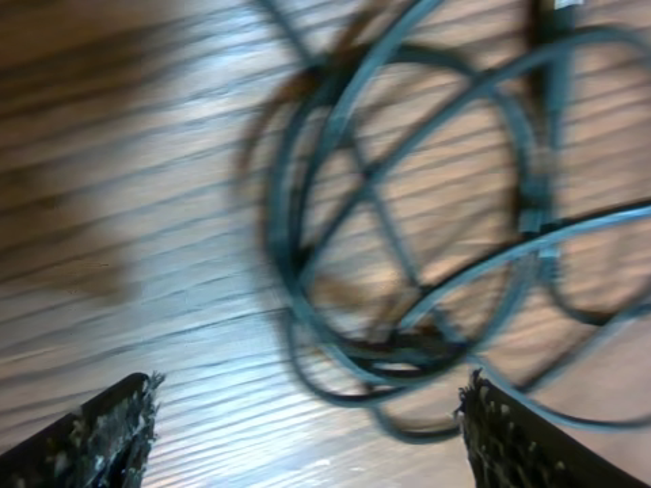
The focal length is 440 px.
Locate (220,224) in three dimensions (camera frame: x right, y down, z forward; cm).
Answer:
(-2.6, -0.5, 10.8)

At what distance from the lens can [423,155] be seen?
0.122 m

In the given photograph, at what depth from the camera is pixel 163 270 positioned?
0.353 feet

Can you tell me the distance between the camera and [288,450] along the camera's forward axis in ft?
0.517

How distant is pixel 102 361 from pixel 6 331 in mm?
23

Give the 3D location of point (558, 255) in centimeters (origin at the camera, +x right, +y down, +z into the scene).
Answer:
(8.3, 0.4, 15.9)

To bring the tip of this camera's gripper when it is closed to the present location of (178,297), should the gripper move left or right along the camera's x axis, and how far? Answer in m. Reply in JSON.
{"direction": "left", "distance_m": 0.035}

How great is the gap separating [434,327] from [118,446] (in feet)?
0.352

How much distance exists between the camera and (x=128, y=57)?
85mm

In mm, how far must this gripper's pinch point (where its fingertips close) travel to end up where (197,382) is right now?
48

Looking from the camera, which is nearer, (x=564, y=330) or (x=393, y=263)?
(x=393, y=263)

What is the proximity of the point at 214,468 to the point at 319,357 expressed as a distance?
5.3 cm

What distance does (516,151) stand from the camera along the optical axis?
0.133m

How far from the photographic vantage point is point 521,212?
14.7 cm

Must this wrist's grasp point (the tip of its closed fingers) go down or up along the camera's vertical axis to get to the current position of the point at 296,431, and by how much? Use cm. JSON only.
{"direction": "down", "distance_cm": 3.2}

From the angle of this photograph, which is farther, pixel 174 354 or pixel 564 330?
pixel 564 330

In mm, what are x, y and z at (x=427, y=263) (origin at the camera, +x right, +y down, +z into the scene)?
(32, 6, 141)

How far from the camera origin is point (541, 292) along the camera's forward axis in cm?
17.1

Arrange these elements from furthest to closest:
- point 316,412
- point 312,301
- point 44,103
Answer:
point 316,412 → point 312,301 → point 44,103

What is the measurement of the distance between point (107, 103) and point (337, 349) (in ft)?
0.296

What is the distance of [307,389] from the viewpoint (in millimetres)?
146

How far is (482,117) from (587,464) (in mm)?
91

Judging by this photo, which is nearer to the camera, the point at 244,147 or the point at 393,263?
the point at 244,147

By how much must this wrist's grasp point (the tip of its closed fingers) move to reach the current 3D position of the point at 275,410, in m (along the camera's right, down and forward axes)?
(-0.013, 0.021, 0.050)

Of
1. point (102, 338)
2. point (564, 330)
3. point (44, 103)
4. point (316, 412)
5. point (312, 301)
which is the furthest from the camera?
point (564, 330)

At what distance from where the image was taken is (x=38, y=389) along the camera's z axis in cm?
10.9

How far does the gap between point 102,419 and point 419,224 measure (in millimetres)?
95
